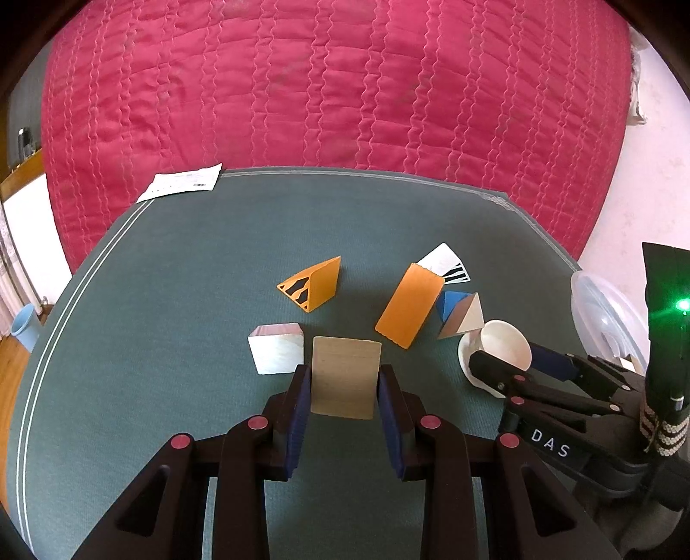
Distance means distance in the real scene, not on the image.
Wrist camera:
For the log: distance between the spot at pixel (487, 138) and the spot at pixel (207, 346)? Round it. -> 63cm
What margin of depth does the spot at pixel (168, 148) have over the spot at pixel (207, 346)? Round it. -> 20cm
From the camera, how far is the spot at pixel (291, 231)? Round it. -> 28cm
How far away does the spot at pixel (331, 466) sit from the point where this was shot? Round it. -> 13cm
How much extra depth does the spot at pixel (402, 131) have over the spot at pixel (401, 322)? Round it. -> 24cm
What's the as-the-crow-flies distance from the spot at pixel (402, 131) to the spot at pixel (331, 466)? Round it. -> 54cm
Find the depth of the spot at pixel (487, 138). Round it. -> 44cm
